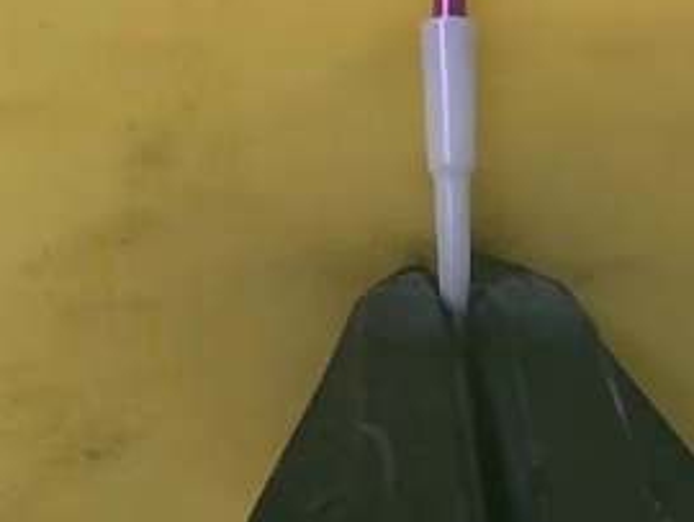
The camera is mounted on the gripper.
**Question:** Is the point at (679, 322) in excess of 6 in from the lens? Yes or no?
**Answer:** no

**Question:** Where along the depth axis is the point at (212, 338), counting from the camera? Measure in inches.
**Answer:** About 3.9 in from the camera.

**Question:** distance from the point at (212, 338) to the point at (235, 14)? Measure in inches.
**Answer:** It's about 1.3 in.

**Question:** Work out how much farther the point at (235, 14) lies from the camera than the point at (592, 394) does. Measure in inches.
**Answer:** 1.0 in behind.

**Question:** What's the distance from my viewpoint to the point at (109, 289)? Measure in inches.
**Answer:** It's about 3.9 in away.

